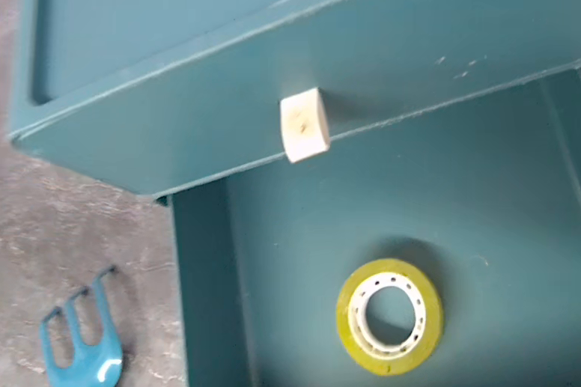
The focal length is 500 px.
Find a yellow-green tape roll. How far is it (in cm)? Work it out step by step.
Pixel: (385, 358)
Opposite edges: (336, 317), (442, 317)
Span in the image = 442 - 336 = 106 px
Actual span: about 4.8 cm
Distance = focal length * actual span / span in the image = 500 * 4.8 / 106 = 22.6 cm
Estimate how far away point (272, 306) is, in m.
0.267
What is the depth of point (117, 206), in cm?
43.3
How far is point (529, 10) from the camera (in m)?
0.138
